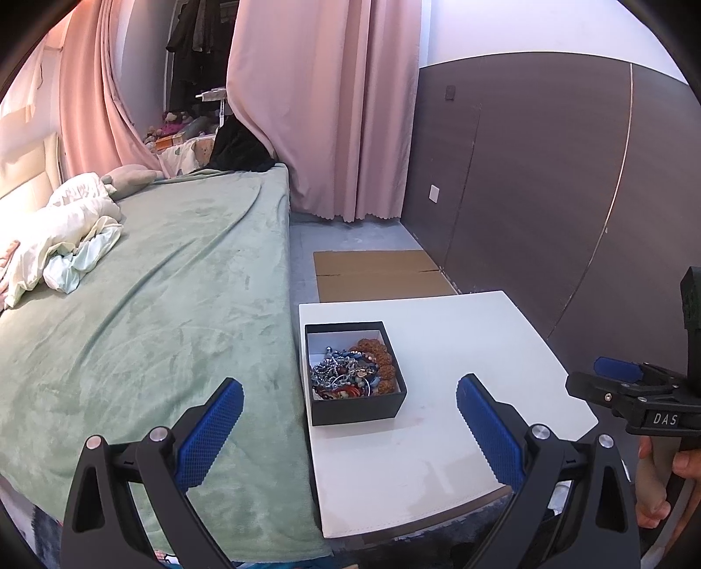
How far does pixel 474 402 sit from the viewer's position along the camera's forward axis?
9.2 cm

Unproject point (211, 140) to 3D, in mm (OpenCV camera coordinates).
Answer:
(-881, -1013, 1321)

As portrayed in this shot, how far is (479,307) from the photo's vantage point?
19.28 inches

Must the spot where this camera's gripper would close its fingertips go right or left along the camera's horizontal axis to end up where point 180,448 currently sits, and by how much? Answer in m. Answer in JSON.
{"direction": "left", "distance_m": 0.051}

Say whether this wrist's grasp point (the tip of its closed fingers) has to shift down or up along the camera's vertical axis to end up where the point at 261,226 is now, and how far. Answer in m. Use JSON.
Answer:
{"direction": "up", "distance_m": 0.245}

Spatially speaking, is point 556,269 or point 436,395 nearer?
point 436,395

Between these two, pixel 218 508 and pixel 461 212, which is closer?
pixel 218 508

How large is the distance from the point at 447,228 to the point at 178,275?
1.248 metres

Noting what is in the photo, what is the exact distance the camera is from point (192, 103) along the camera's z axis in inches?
56.98

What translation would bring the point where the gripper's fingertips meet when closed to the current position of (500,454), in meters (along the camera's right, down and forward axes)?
(0.049, 0.015, -0.064)

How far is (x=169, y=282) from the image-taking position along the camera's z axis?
48.2 cm

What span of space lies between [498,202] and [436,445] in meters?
0.990

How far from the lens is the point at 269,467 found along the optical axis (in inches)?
9.55

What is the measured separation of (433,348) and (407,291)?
879 millimetres

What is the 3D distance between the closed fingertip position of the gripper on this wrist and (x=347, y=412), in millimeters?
172

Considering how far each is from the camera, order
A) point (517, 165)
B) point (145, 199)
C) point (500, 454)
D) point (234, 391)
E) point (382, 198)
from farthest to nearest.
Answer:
point (382, 198) → point (145, 199) → point (517, 165) → point (234, 391) → point (500, 454)

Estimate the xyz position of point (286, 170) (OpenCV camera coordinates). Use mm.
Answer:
(-351, -708, 1319)

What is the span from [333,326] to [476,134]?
115.5cm

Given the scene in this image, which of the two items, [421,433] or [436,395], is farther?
[436,395]

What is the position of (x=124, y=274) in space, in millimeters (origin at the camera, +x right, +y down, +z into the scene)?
(-565, -64, 493)

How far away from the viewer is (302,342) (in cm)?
39.7

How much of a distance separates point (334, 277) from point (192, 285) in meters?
0.883

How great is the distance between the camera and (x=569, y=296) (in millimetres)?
631

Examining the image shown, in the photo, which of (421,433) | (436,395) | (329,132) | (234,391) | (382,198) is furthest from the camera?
(382,198)

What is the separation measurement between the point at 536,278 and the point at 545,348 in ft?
1.624

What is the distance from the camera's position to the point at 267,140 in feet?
4.146

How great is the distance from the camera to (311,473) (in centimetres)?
25.2
